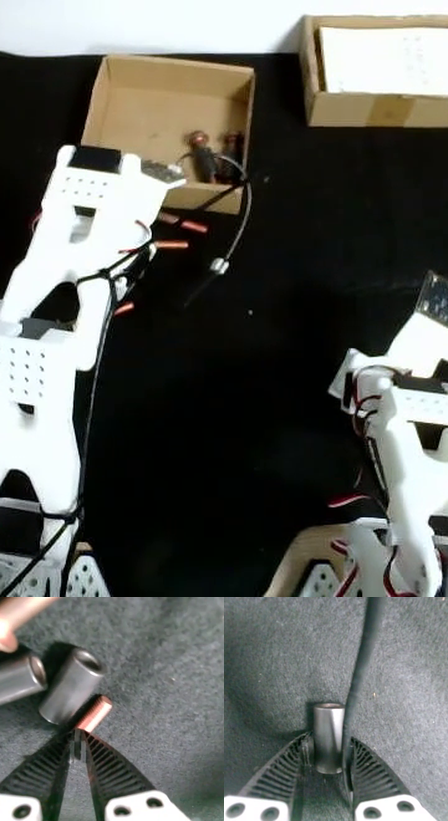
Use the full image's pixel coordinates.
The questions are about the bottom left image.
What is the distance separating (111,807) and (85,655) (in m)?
0.060

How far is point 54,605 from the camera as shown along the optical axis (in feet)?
0.251

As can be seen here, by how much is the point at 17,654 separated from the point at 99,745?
0.193 feet

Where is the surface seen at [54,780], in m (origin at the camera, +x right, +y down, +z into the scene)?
(-0.025, 0.030, 0.089)

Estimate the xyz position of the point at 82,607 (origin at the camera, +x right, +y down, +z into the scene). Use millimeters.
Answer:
(-11, -37, 77)

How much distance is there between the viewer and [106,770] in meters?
0.095

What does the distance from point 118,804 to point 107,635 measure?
2.55 inches

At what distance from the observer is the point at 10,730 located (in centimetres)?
11.5

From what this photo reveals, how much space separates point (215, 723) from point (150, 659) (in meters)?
0.066

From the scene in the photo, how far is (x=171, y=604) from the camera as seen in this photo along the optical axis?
0.081 metres

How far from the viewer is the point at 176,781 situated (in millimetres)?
179

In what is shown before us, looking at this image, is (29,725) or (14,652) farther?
(29,725)

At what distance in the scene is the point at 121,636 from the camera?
8.7 centimetres

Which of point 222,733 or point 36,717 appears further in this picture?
point 222,733

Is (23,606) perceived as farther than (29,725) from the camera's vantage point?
No

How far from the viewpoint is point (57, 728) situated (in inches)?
4.69

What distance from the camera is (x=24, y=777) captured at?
0.087 m
